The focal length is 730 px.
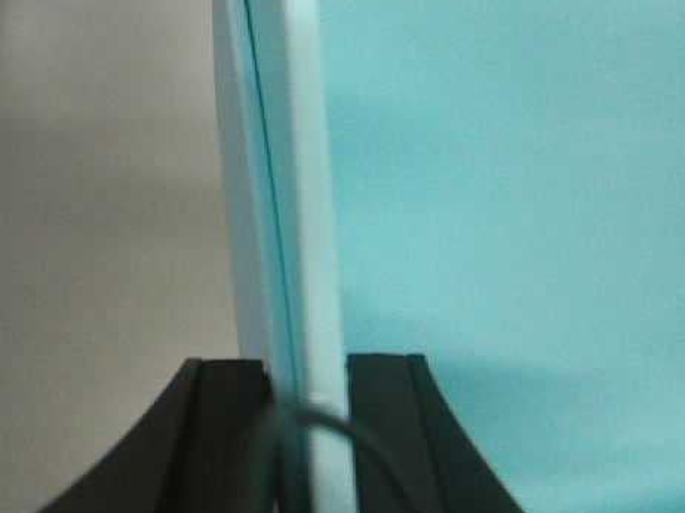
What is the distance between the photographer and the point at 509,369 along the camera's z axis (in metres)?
0.19

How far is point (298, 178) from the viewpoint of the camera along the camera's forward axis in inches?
3.58

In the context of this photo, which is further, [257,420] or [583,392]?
[583,392]

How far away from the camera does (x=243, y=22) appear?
0.12m

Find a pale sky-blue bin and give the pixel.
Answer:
(546, 168)

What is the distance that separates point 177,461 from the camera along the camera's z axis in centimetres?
7.9

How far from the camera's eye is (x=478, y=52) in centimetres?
20.0

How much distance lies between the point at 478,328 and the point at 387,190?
0.04 meters

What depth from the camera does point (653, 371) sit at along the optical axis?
0.20 meters

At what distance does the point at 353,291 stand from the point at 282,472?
0.12 metres

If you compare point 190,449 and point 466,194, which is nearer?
point 190,449

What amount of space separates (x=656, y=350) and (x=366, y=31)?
114 mm

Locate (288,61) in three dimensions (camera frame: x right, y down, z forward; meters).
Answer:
(-0.007, -0.025, 0.092)

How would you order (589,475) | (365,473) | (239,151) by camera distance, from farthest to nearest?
1. (589,475)
2. (239,151)
3. (365,473)

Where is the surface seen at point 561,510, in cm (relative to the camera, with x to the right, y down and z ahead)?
(5.7, 6.6, 20.4)

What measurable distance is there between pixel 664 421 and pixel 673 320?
2.6 centimetres

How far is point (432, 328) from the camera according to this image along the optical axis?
190mm

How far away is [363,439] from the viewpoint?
3.17 inches
